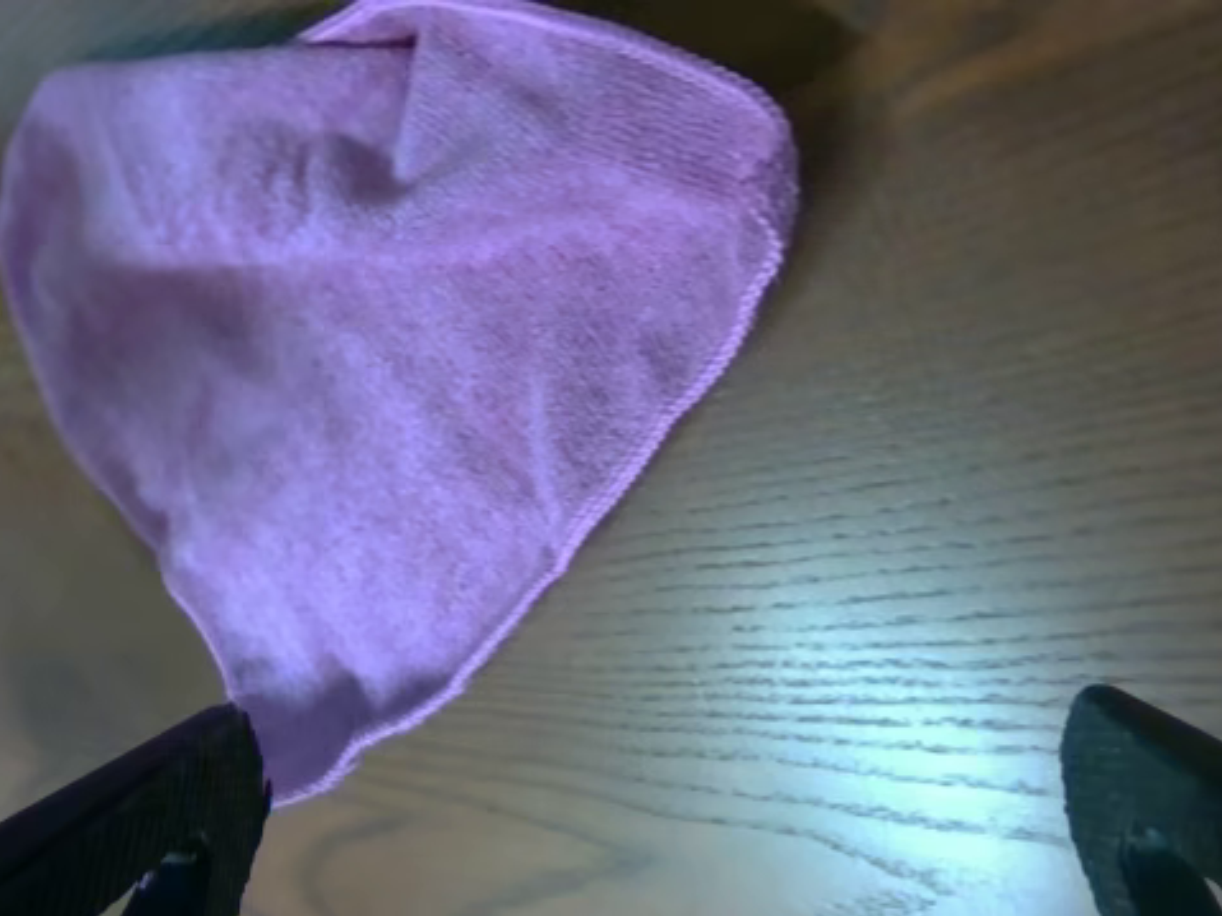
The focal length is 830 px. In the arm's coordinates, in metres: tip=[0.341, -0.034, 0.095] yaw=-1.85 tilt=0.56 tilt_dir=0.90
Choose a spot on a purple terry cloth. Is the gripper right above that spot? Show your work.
Purple terry cloth: at (391, 241)
Spot straight below the gripper: (886, 519)
Offset right in the picture: about -0.135 m
Offset up in the picture: about 0.062 m
Picture right, in the arm's axes = (cos(yaw), sin(yaw)) = (cos(-1.85), sin(-1.85)) = (-0.276, -0.961)
Picture up, in the arm's axes = (-sin(yaw), cos(yaw)) = (0.961, -0.276)
Move = offset right * picture right + offset up * picture up = -0.135 * (-0.276, -0.961) + 0.062 * (0.961, -0.276) = (0.097, 0.113) m
Goal = tip + move = (0.341, -0.034) + (0.097, 0.113) = (0.438, 0.079) m
Length of the move = sqrt(0.097^2 + 0.113^2) = 0.149 m
Lined up (within 0.02 m)? 0.149 >= 0.02, so no
